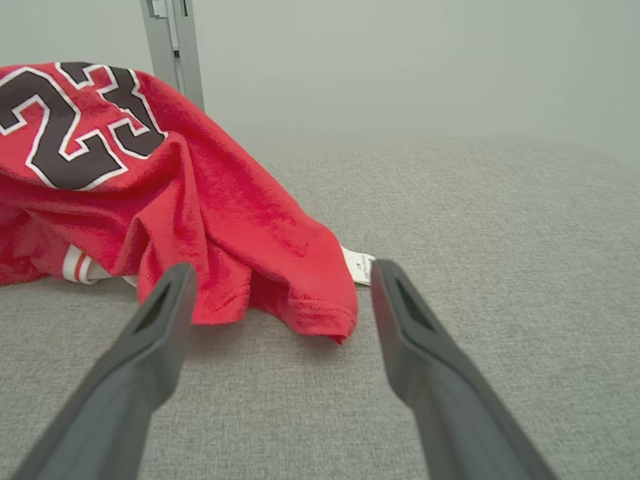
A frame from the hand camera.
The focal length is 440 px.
Prompt: The surface at x=400, y=357 is how far from the camera? (Unit: meters)
Response: About 0.085 m

Prompt: Locate the garment and estimate the distance from the camera (meters).
Response: x=99, y=171, 0.223 m

